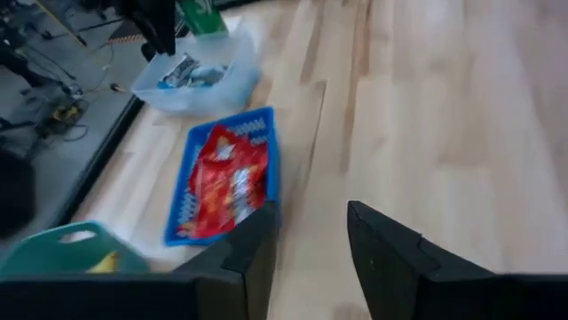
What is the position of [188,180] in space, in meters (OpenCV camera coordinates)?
(-0.107, 0.019, 0.315)

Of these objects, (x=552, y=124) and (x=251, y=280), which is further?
(x=552, y=124)

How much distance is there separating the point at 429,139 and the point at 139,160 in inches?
16.30

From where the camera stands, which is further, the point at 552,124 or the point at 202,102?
the point at 202,102

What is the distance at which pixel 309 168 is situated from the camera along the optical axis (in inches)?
13.22

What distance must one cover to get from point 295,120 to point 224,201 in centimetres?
16.5

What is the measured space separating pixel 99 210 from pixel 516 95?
0.55 metres

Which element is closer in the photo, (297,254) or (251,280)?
(251,280)

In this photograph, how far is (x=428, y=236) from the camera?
0.25 meters

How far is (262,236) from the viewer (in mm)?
75

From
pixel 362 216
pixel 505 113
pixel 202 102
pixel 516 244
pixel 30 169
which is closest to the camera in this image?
pixel 362 216

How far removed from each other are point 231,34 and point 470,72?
34.0 centimetres

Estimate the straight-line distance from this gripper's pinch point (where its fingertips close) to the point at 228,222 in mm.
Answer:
170

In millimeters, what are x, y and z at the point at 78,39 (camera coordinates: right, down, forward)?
(-2620, -1549, 3579)

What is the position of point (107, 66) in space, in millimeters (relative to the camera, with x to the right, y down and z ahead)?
(-1885, -1017, 3003)

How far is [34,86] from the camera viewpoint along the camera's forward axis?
308.9 cm

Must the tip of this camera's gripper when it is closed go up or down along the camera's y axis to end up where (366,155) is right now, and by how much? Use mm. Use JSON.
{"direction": "up", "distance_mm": 28}

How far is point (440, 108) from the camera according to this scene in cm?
32.0

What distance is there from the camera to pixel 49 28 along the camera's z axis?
13.471ft

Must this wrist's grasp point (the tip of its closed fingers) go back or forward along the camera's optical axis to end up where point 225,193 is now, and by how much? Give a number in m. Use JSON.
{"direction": "forward", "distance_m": 0.165}

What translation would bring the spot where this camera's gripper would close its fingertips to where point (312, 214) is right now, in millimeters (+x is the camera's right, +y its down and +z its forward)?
(17, 35, 191)

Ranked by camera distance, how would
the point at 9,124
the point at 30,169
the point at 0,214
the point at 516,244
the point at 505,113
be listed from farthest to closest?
the point at 9,124
the point at 30,169
the point at 0,214
the point at 505,113
the point at 516,244

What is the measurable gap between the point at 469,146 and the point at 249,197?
0.732 feet

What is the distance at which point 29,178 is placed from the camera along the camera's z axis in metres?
2.21

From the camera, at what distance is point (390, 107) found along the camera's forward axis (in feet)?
1.13

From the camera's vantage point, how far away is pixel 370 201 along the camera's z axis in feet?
0.94

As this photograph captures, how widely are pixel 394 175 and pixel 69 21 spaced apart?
509.8cm
